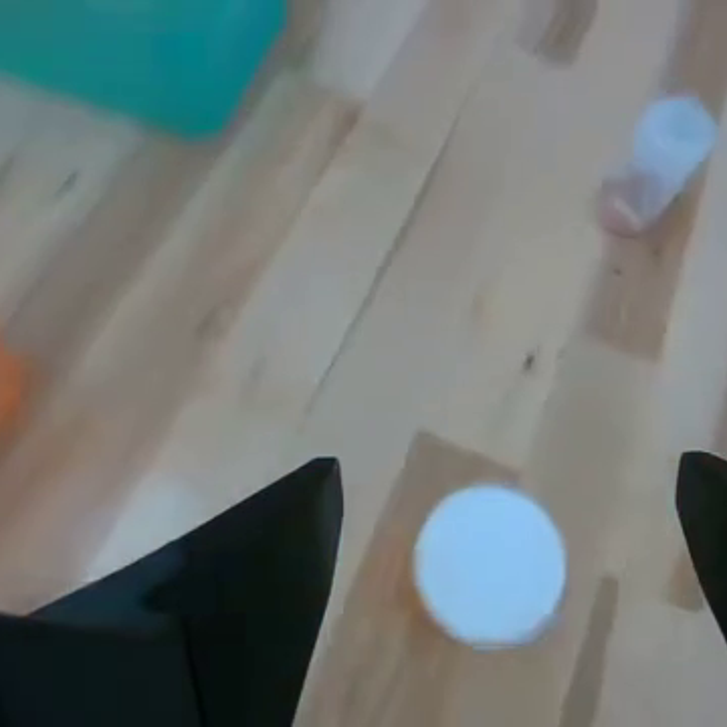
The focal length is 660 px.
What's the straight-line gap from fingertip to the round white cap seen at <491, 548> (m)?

0.088 m

